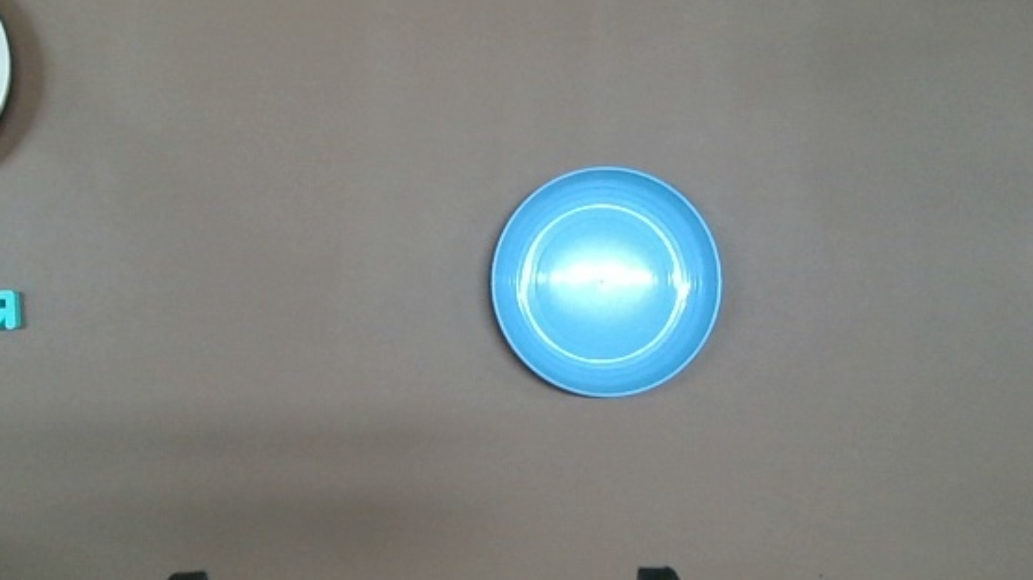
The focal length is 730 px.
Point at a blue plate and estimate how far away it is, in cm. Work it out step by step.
Position in the image: (605, 274)
Edges: (493, 281), (721, 281)
Span in pixels = 721 - 493 = 228 px
True span: about 19.6 cm
Distance from the camera = focal length * true span / span in pixels = 730 * 19.6 / 228 = 62.8 cm
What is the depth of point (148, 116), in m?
0.64
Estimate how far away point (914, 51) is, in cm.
64.7
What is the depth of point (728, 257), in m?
0.64
